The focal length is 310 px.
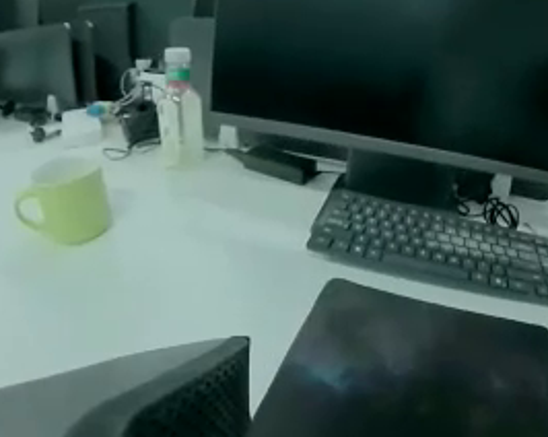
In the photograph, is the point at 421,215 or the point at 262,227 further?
the point at 262,227

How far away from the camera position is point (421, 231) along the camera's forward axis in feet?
1.188

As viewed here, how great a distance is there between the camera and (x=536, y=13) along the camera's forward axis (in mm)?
207

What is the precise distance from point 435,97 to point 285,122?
19.0 cm

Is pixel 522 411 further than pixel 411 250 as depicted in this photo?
No

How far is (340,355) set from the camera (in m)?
0.263

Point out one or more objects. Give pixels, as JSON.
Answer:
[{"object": "green mug", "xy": [64, 200]}]

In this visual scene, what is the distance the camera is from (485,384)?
0.690 ft

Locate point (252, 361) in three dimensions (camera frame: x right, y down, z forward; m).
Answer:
(-0.024, 0.123, 0.273)

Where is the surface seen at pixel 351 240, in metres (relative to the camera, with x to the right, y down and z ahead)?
(0.089, 0.027, 0.363)

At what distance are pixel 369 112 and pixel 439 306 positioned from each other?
237 mm

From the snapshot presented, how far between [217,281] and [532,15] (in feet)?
1.499

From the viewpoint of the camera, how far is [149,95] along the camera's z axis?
90.7cm

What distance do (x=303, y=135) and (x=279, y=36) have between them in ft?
0.409

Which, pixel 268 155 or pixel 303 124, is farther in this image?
pixel 268 155

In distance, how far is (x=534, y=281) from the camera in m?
0.274

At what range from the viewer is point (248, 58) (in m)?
0.376

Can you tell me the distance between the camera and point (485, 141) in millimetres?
297
